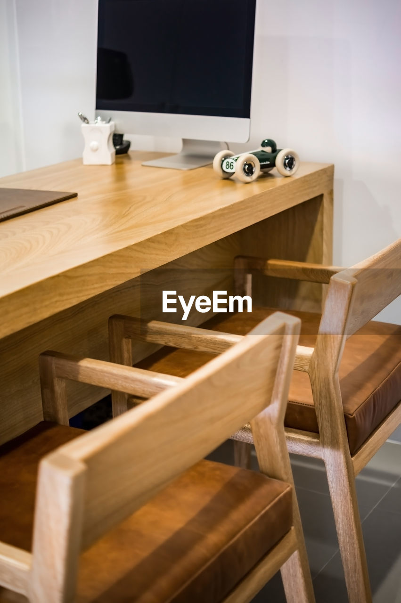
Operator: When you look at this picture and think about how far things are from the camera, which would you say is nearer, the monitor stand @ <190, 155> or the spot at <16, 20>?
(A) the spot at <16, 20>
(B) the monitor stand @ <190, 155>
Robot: B
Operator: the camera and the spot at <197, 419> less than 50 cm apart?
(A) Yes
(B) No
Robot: B
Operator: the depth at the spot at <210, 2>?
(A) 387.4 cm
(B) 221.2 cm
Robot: B
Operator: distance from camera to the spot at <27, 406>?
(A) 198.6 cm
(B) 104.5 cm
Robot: A
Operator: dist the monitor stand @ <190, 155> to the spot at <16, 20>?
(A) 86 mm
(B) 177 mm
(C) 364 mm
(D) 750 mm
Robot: D
